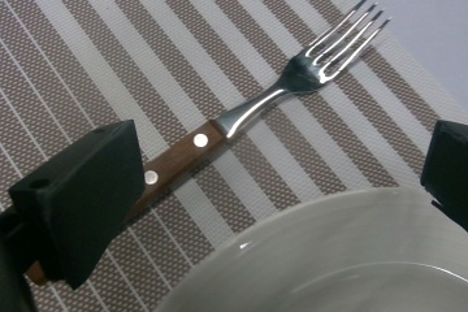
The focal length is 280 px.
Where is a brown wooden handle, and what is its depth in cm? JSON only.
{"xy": [191, 151], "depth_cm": 12.3}
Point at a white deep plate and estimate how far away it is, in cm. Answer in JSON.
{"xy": [363, 250], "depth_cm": 10.3}
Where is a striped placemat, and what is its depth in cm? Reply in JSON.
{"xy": [99, 61], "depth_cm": 14.5}
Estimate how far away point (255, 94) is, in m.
0.149
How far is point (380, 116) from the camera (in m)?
0.152
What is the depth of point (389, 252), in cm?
10.5
